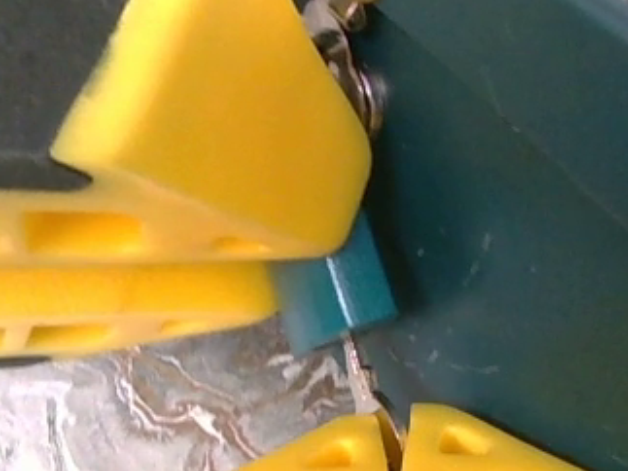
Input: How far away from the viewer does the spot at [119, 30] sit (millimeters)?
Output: Estimated at 62 mm.
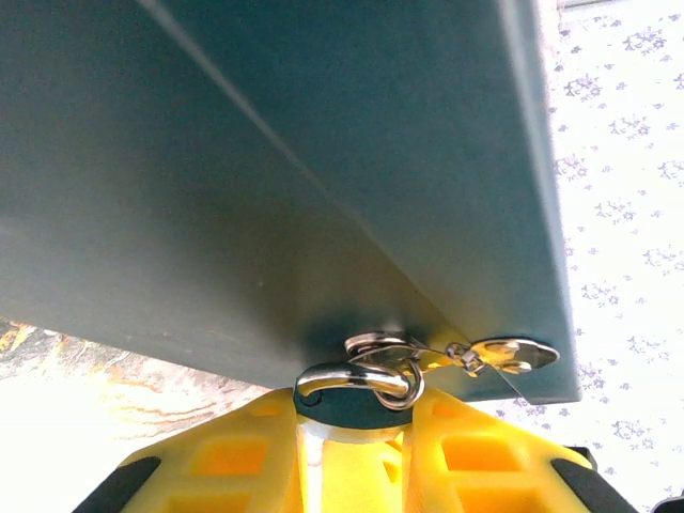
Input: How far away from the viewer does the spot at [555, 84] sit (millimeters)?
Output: Estimated at 625 mm.
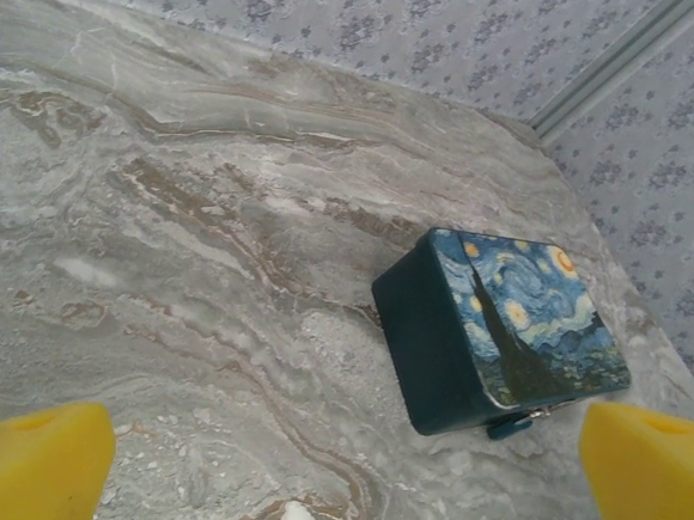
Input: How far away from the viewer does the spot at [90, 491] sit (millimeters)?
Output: Estimated at 87 mm.
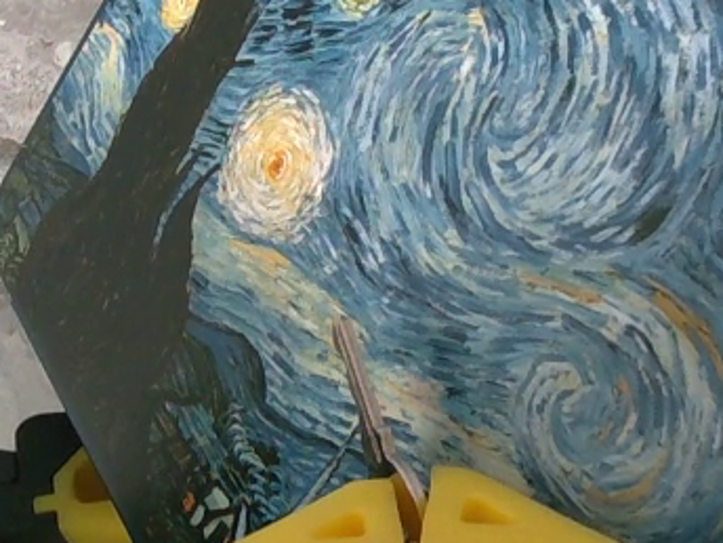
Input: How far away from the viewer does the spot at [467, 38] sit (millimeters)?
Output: Estimated at 104 mm.
